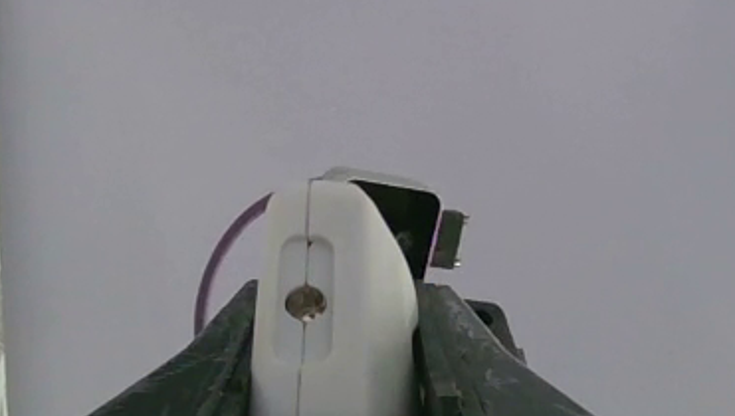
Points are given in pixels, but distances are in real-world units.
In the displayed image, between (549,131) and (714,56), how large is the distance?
7.71 inches

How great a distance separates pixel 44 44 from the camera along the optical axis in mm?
858

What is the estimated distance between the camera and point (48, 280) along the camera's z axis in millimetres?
829

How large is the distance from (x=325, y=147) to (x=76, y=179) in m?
0.250

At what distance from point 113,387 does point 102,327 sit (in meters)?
0.058

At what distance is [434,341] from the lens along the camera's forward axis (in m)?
0.113

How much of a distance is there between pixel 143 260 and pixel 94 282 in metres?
0.052

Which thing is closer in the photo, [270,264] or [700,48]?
[270,264]

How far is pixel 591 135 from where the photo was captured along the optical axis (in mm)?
874

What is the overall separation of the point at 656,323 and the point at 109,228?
55.2cm

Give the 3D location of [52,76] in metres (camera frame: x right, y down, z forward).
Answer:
(-0.318, -0.133, 0.855)

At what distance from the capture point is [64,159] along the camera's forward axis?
2.773 feet

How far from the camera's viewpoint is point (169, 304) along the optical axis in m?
0.833

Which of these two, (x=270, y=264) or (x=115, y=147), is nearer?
(x=270, y=264)

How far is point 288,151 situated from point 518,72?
0.250 meters

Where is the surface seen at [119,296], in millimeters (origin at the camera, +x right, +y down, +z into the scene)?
(-242, 86, 832)

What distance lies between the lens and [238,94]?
33.96 inches

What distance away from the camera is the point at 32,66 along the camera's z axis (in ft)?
2.803

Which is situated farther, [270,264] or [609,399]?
[609,399]

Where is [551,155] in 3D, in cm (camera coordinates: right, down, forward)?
(18.8, -5.4, 87.0)

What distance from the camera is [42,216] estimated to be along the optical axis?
83.7 centimetres
